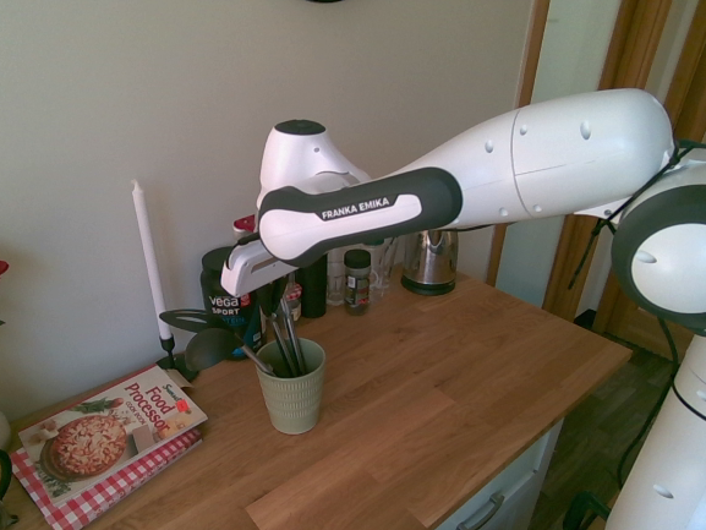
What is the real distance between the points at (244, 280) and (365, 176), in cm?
23.8
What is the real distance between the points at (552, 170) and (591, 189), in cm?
3.6
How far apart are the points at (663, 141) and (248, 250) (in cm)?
50.4
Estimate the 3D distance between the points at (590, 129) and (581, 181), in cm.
4.3
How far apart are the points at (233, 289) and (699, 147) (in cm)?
57.1
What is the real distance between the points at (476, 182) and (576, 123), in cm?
9.5
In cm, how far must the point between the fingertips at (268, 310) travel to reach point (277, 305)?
2.2
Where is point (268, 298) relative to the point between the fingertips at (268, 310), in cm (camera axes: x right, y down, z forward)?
0.4, -2.3, -4.7
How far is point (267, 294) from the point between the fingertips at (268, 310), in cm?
5.9
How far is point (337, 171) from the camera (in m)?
0.629
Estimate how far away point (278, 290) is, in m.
0.834
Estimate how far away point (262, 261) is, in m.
0.741
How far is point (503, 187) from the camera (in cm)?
45.8
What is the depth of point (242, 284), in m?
0.735
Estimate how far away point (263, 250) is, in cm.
72.5
